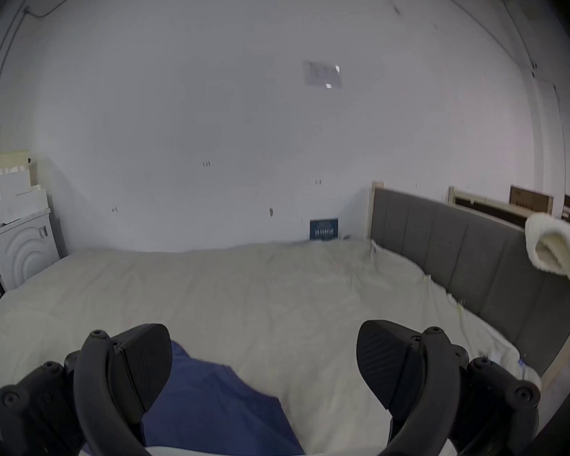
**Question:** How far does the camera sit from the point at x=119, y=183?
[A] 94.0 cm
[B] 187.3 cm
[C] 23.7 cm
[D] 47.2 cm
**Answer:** A

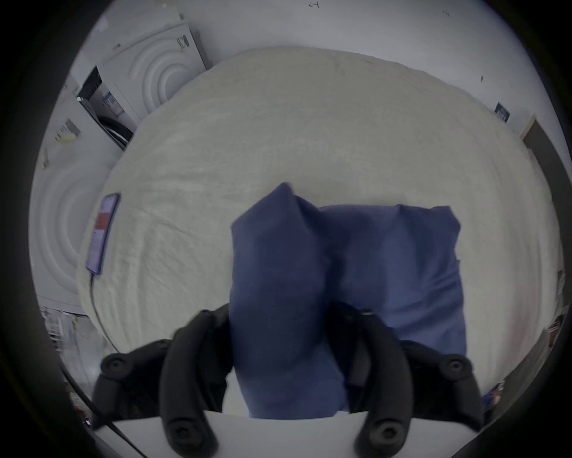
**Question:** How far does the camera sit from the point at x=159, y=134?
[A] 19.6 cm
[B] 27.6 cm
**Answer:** B

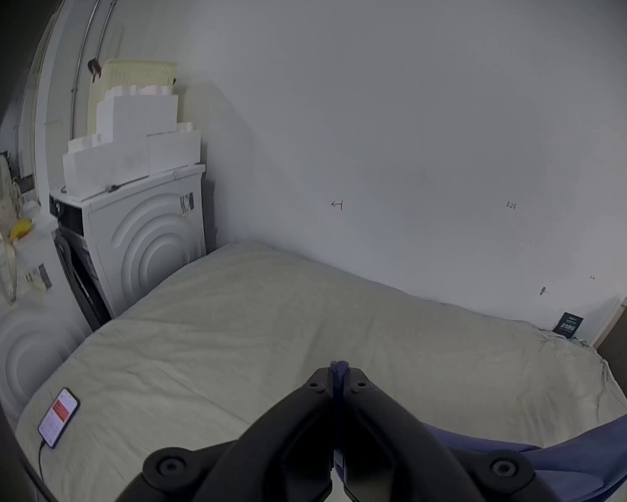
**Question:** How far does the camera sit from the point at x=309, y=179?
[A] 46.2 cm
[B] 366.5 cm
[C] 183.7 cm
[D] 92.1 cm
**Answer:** D

